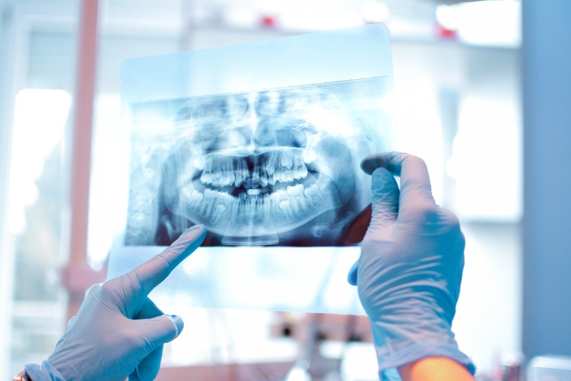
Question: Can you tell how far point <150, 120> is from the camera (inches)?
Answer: 22.0 inches.

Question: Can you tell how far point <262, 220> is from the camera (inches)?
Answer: 20.3 inches.

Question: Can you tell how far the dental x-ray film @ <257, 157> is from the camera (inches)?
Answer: 20.5 inches.

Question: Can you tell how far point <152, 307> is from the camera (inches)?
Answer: 19.9 inches.

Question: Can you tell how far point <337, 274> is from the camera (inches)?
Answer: 19.0 inches.

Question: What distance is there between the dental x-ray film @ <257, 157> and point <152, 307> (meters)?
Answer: 0.159 meters.

